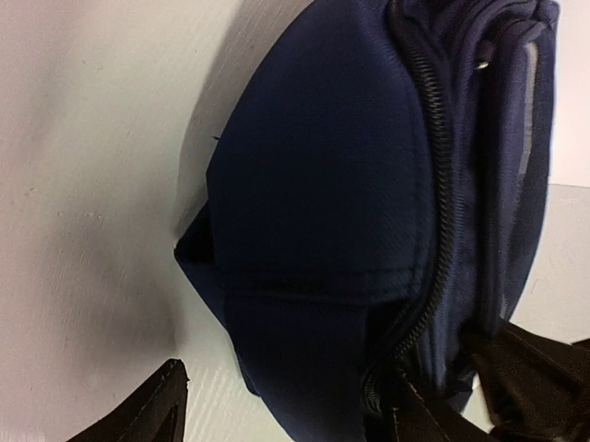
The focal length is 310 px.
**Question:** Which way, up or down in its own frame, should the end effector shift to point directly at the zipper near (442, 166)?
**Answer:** It's up.

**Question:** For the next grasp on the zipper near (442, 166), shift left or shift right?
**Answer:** Confirmed: right.

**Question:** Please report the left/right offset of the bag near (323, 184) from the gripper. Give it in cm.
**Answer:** Probably 0.8 cm to the right.

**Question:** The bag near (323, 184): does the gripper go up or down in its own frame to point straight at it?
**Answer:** It's up in the gripper's frame.

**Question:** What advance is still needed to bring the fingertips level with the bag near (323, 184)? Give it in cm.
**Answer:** Roughly 0.8 cm.

